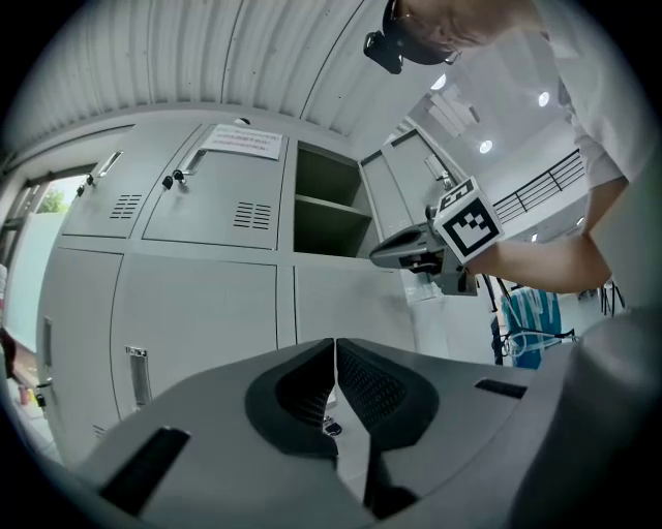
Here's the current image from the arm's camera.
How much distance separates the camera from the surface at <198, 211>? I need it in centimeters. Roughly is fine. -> 23
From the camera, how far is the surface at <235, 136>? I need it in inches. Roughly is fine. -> 13
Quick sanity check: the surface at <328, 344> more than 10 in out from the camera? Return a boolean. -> false
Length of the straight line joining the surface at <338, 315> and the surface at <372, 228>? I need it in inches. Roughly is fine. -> 13
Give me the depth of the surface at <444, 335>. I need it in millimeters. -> 315
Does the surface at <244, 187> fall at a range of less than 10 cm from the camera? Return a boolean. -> false
